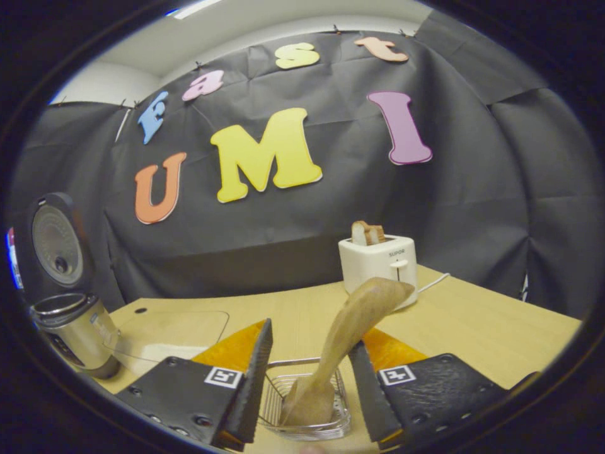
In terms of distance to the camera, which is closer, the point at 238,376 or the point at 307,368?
the point at 238,376

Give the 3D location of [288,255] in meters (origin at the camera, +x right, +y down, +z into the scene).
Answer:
(-0.042, 0.096, 0.617)

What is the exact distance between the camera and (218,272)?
0.64m

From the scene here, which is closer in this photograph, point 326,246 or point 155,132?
point 326,246

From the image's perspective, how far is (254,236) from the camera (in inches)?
24.42

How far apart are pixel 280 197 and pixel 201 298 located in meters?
0.51

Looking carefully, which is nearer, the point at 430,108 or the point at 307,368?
the point at 307,368

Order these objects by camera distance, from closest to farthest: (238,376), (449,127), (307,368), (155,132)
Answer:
1. (238,376)
2. (307,368)
3. (449,127)
4. (155,132)

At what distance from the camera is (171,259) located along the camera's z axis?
0.66 metres

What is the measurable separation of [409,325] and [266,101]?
86.1 cm

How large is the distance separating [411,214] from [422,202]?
5.9 centimetres

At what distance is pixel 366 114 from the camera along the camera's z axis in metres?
0.55

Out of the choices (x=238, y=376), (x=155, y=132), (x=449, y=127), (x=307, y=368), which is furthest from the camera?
(x=155, y=132)

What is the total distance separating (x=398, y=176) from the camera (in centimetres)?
55.2

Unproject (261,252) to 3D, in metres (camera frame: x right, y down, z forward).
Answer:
(-0.126, 0.086, 0.621)

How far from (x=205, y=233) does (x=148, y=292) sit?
47.4 centimetres

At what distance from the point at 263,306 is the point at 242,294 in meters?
0.17

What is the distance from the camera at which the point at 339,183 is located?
57.6cm

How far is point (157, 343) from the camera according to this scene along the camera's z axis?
29.9cm

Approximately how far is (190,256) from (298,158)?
516 millimetres

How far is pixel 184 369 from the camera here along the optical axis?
0.05 m

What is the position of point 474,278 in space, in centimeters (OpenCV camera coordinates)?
(63.6, 19.3, 53.7)

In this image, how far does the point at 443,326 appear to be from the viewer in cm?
26.0
